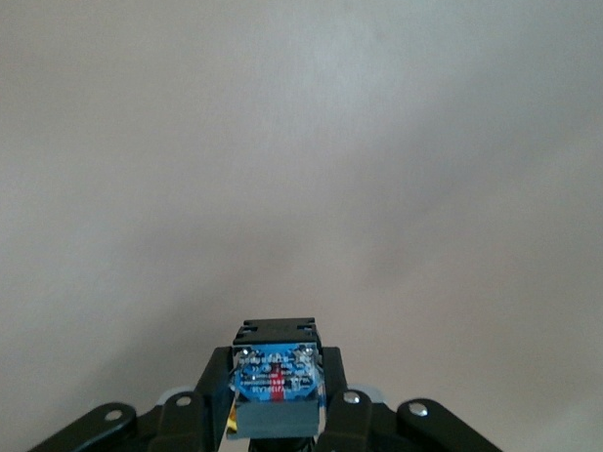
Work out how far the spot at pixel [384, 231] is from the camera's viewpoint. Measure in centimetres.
32.0 centimetres.
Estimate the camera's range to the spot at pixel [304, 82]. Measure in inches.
11.6 inches.
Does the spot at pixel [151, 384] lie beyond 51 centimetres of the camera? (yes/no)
No.
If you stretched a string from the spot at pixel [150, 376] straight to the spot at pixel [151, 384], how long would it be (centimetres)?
0.7 centimetres.
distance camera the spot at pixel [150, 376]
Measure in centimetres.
31.8 centimetres.
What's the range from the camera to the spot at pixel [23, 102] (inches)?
10.9 inches.
